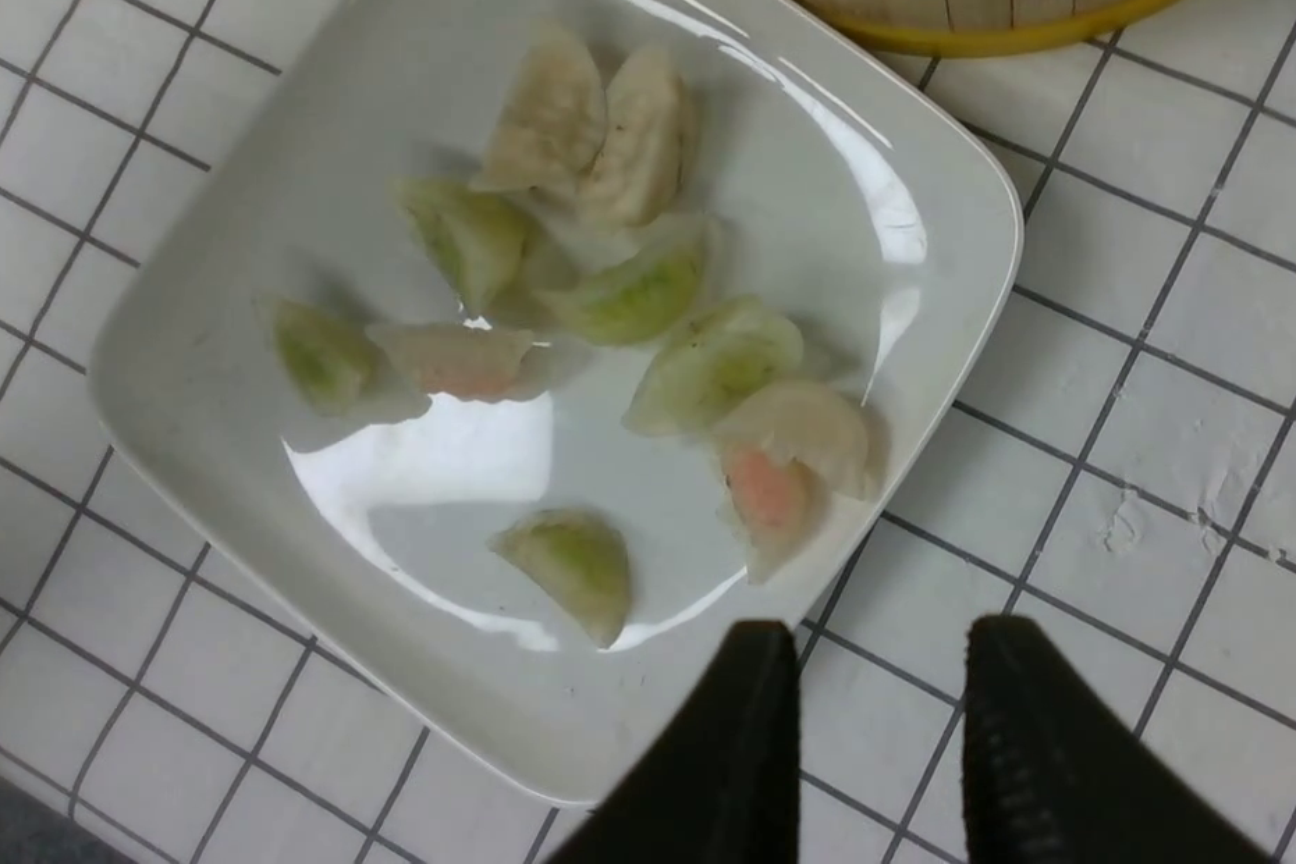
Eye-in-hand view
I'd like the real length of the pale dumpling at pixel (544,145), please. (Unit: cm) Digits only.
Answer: 5.1
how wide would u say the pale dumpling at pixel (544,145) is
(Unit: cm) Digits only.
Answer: 3.3
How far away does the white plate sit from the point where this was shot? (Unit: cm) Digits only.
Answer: 39.4
